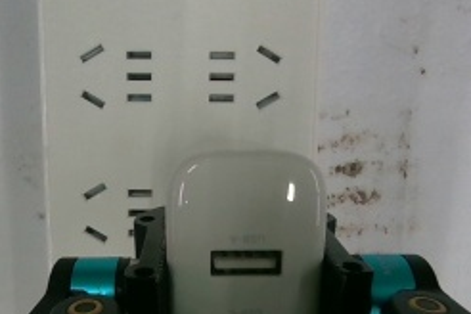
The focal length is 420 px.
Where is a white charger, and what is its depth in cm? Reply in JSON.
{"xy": [246, 209], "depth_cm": 8.2}
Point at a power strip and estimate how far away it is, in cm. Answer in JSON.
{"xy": [180, 66], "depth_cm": 12.7}
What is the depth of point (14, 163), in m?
0.16
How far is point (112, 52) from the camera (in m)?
0.13
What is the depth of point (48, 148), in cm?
13.1
